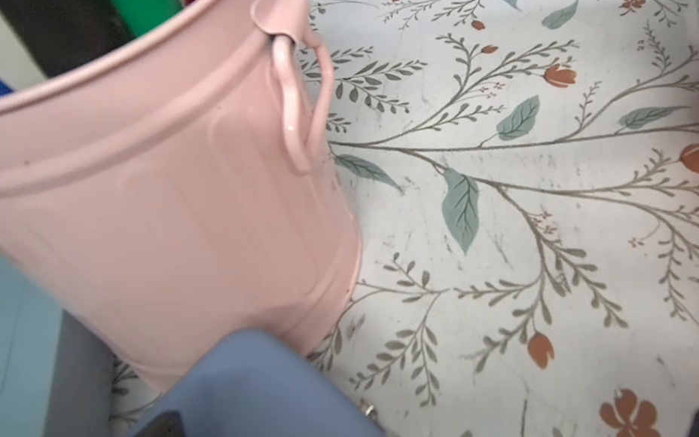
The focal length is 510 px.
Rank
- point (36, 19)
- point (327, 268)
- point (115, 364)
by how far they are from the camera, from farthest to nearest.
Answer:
point (115, 364)
point (327, 268)
point (36, 19)

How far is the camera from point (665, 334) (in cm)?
15.1

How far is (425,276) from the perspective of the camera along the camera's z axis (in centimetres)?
18.8

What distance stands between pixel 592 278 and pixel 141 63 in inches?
5.85

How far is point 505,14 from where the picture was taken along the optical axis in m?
0.268

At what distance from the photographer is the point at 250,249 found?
0.140 m

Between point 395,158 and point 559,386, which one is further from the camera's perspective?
point 395,158

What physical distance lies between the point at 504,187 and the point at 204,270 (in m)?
0.119

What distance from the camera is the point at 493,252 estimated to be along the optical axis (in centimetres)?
18.5

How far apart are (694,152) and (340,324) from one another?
0.153m

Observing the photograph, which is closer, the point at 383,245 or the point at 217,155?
the point at 217,155

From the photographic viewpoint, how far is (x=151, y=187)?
116mm

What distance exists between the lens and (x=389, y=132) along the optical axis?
23.6 cm

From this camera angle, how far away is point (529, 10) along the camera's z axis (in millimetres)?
266

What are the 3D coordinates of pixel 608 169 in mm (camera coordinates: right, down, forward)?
(105, -18, 192)

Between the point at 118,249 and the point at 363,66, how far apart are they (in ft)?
0.579

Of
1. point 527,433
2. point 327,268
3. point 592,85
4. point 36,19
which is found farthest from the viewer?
point 592,85

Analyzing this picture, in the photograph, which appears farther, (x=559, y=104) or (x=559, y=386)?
(x=559, y=104)

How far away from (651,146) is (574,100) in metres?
0.041

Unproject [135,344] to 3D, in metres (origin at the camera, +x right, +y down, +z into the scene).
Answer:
(-0.057, 0.031, 0.159)

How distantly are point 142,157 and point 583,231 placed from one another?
14.6 cm

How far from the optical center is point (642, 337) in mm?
153

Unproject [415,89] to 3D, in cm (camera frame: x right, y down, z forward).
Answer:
(3.4, -6.2, 25.0)
